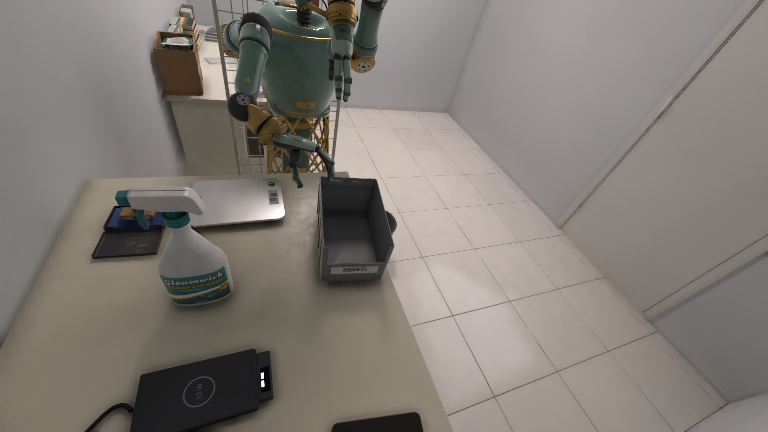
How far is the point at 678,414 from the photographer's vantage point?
5.114 ft

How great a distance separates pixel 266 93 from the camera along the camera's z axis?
1.038 metres

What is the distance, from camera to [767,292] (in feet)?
4.913

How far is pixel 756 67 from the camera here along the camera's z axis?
1469 mm

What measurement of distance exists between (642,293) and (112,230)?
9.000ft

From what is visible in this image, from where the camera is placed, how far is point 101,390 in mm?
458

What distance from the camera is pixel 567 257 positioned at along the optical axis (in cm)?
228.4

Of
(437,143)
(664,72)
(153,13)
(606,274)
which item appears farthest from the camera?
(437,143)

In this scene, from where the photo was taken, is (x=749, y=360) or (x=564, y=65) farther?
(x=564, y=65)

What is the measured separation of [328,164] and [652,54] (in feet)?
7.638

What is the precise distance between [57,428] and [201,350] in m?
0.184

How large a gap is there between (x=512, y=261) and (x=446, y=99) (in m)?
2.388

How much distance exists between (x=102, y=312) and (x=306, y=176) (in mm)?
563

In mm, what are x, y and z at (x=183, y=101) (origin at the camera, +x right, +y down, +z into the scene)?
(-989, -565, 1466)

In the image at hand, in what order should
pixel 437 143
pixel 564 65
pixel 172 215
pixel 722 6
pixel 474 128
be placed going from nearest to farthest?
1. pixel 172 215
2. pixel 722 6
3. pixel 564 65
4. pixel 437 143
5. pixel 474 128

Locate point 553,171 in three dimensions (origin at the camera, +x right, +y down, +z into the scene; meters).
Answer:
(1.442, -0.379, 2.529)

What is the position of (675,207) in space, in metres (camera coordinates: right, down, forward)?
(1.769, -0.052, 1.804)

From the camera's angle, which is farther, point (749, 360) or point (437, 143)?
point (437, 143)

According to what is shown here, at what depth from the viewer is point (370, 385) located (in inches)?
21.32

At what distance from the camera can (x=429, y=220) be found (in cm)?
225.8

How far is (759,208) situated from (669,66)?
3.006ft

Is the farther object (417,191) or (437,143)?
(437,143)

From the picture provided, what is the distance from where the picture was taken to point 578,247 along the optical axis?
2.386 m
